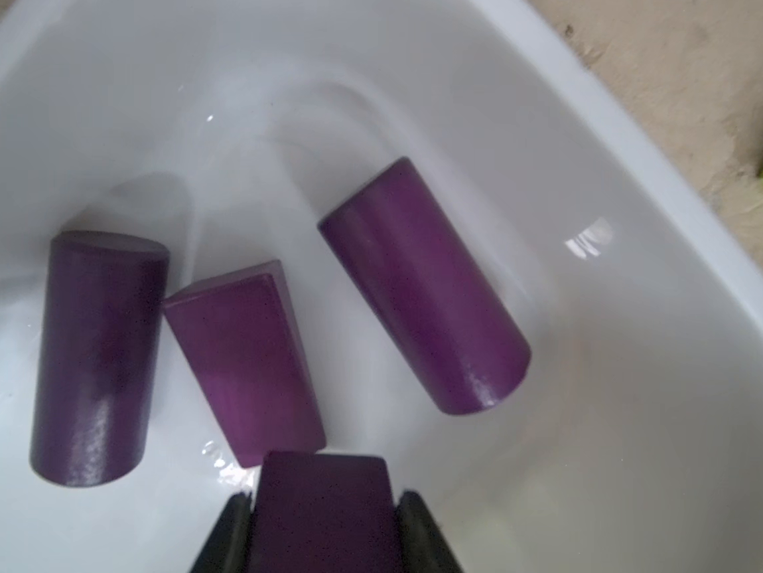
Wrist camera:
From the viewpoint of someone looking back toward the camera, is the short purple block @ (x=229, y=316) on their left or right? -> Right.
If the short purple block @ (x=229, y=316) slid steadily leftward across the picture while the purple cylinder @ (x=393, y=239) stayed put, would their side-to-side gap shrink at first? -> No.
